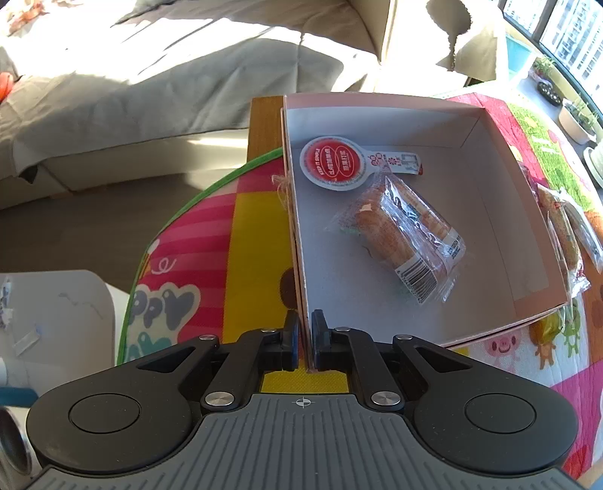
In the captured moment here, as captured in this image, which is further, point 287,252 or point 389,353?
point 287,252

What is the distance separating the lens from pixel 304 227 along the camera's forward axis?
8.01 inches

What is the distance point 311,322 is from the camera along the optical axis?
12.5 centimetres

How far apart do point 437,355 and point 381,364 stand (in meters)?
0.021

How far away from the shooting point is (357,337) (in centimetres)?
9.6

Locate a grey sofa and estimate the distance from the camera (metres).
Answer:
(151, 94), 0.512 metres

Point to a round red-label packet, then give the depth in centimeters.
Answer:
(332, 162), 22.0 centimeters

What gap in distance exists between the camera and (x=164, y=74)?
1.600 feet

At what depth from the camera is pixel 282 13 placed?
54.8 cm

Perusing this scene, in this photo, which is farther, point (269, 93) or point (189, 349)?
point (269, 93)

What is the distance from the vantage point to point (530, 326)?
0.196 metres

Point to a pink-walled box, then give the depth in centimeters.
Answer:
(501, 181), 19.2 centimeters

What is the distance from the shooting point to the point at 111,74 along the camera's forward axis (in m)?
0.496

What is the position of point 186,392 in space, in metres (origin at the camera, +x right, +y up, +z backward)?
(-0.032, -0.039, -0.065)

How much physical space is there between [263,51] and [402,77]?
31.2 cm

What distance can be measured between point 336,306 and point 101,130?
0.781 meters

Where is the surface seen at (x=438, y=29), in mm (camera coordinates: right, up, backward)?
(276, 447, -391)

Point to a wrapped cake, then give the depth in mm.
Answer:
(403,234), 183 mm

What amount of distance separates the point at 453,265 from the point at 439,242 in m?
0.020

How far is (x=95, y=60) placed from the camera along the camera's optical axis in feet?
1.725
